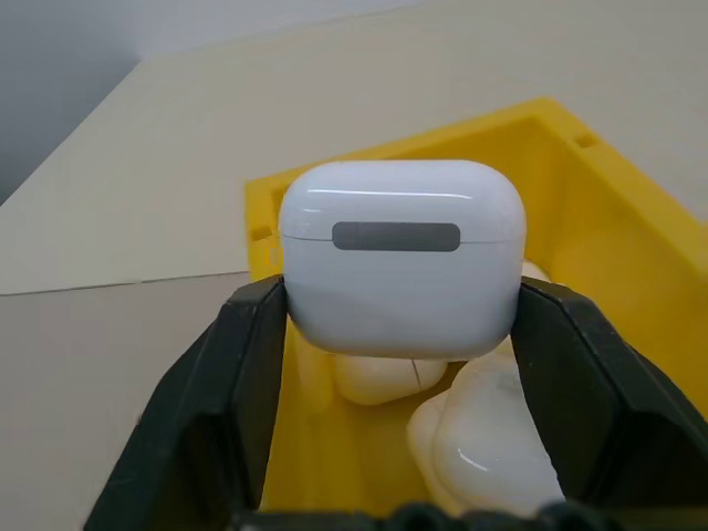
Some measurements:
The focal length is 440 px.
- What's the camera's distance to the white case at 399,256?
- Its depth is about 8.5cm.
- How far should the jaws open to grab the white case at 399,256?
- Best guess: 4.9cm.
